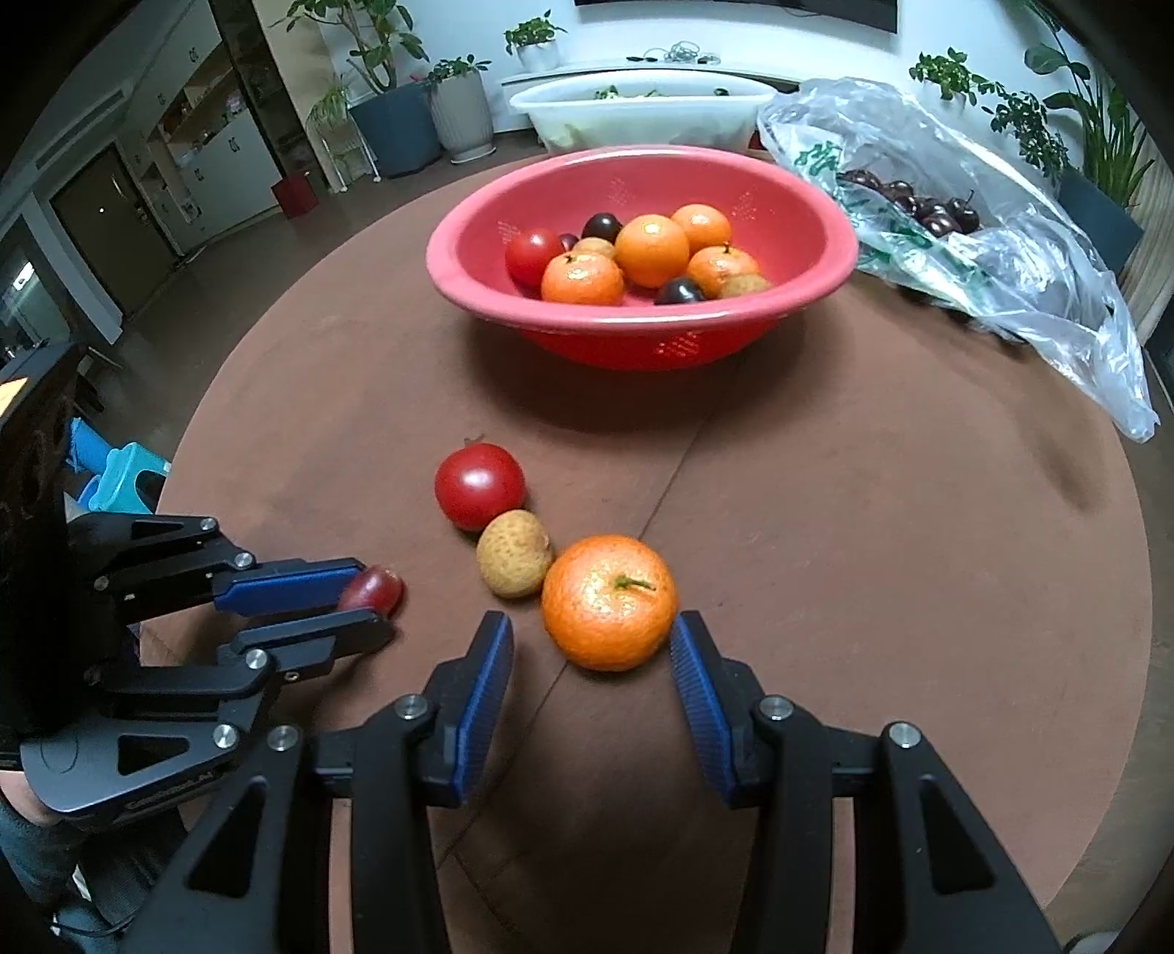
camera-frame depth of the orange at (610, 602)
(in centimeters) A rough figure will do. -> about 12 cm
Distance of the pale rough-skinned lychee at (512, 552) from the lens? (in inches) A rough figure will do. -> about 5 in
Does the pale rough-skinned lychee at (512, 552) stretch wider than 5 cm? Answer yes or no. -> no
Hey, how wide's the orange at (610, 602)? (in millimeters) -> about 38 mm
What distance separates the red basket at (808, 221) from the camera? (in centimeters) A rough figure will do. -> about 16 cm
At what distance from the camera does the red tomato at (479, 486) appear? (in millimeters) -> about 141 mm
